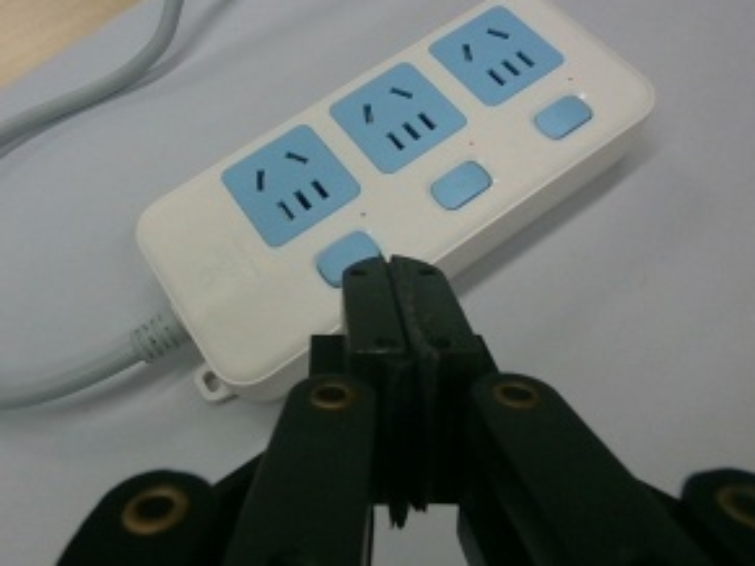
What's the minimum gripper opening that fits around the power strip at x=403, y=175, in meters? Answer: 0.074 meters.
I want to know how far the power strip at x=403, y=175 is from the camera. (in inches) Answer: 7.0 inches.
